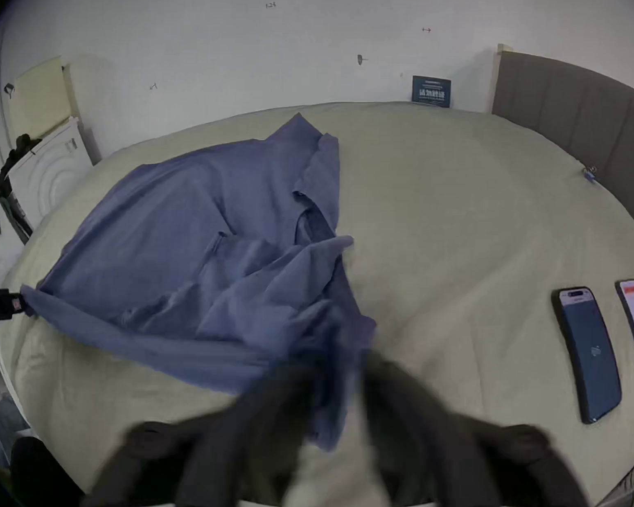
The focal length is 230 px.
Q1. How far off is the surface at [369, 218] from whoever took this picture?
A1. Estimated at 10.2in.

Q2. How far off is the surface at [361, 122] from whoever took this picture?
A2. Estimated at 21.1in.

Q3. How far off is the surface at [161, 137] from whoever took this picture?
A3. Estimated at 35.2in.

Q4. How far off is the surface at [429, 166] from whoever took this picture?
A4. Estimated at 13.2in.

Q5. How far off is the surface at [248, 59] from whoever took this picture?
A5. Estimated at 28.3in.

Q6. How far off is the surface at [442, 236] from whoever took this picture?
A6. Estimated at 8.9in.

